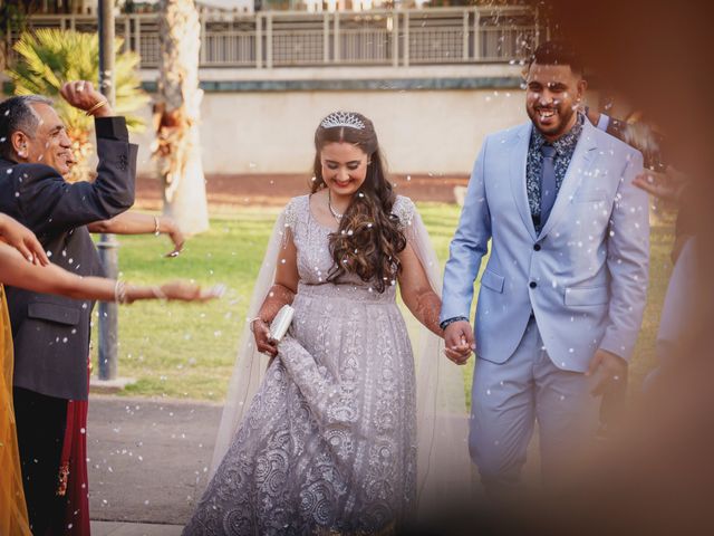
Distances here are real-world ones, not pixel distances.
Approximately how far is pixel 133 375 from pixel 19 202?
4.85 m

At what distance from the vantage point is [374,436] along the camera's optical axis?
3.71m

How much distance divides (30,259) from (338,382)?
162 centimetres

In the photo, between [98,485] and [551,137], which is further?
[98,485]

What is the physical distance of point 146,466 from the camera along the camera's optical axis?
17.8 ft

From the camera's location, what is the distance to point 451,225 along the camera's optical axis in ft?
50.1

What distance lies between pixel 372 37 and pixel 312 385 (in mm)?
22829

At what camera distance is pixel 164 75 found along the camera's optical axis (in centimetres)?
1616

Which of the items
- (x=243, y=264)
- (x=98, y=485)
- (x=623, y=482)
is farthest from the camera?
(x=243, y=264)

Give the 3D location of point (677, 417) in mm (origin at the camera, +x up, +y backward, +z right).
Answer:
(-68, -482, 145)

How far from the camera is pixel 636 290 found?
10.4 feet

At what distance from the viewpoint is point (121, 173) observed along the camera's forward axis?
3.28m

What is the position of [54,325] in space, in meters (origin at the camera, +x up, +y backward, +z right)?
(-0.19, -3.47, -0.99)

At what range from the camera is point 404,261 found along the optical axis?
3.93m

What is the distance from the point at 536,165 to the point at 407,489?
1.16m

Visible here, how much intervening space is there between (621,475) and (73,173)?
45.0ft

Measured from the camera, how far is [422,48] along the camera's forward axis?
73.5ft

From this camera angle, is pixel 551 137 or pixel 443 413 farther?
pixel 443 413

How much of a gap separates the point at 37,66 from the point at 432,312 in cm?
1180

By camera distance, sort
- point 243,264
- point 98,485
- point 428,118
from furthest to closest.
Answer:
point 428,118, point 243,264, point 98,485

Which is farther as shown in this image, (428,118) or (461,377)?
(428,118)

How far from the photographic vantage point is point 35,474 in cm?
346

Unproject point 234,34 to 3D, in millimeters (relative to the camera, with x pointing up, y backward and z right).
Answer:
(5356, -24344, -2799)
